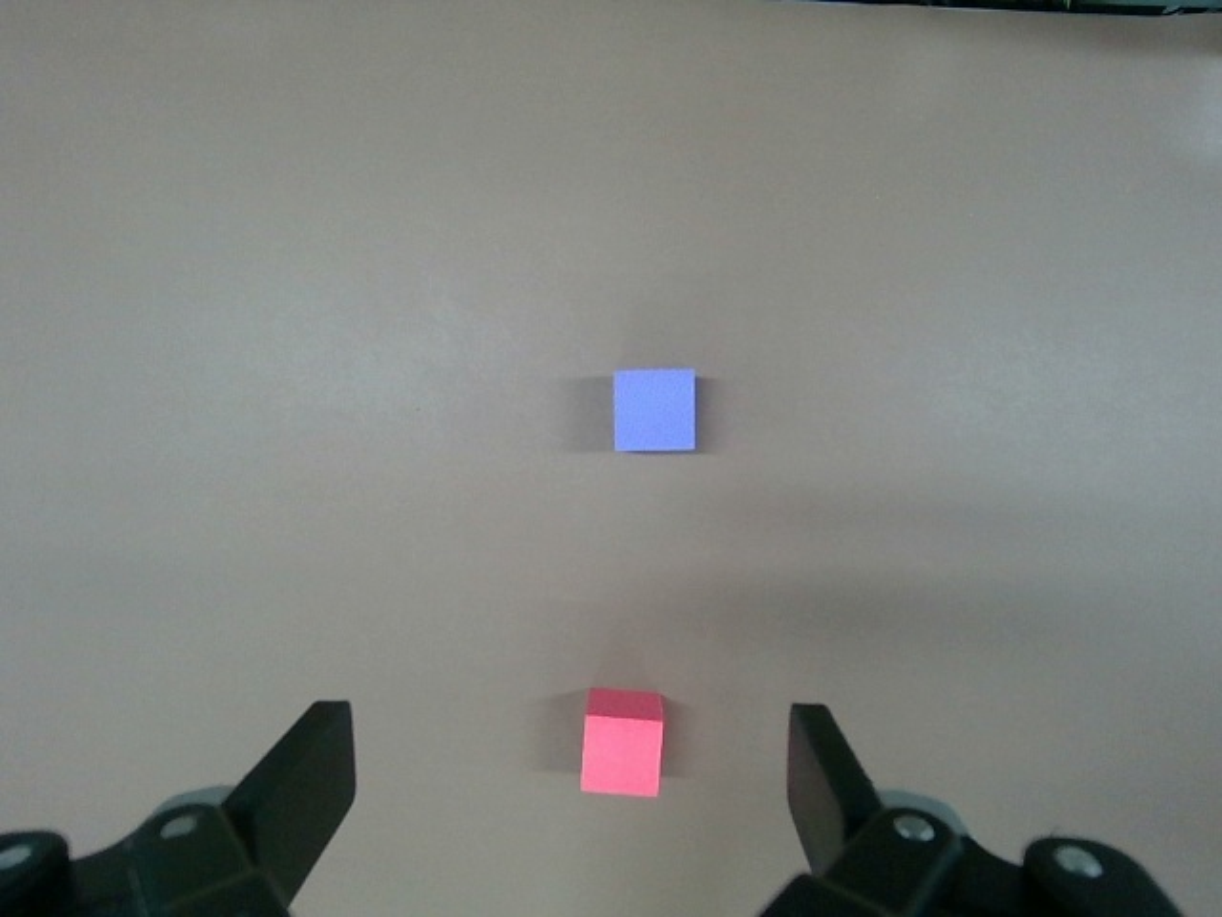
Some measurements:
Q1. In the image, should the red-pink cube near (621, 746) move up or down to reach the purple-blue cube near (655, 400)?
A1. Up.

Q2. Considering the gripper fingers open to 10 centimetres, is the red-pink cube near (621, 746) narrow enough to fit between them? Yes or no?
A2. Yes.

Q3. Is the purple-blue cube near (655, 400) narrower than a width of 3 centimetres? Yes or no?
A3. No.

